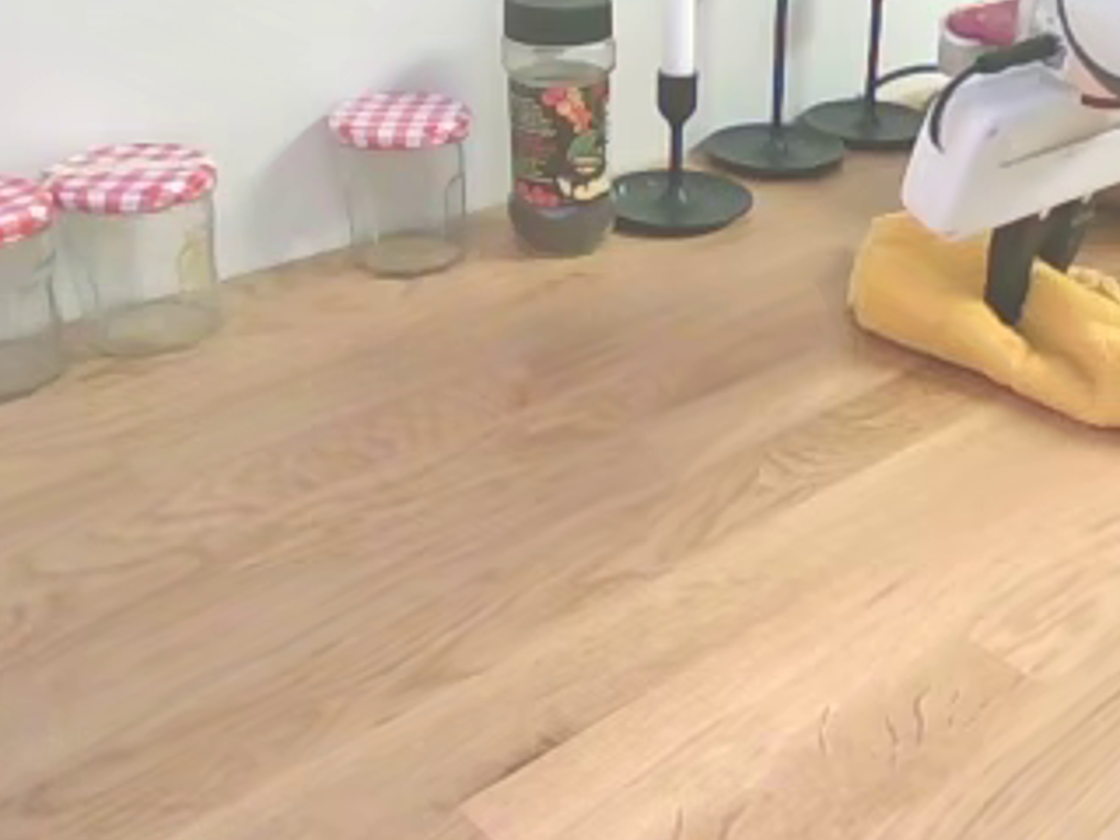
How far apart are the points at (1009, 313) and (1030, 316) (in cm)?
1.6
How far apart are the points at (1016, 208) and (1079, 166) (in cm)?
4.2
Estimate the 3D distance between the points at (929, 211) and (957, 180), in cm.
2.3
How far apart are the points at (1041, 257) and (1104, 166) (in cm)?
6.1
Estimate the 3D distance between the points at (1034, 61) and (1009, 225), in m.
0.111
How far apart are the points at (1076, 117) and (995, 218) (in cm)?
6.2
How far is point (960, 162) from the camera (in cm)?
62.5
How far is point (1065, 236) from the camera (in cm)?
73.4
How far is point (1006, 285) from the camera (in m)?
0.745
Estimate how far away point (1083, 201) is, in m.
0.723
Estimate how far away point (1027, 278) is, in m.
0.735
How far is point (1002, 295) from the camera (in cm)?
75.2
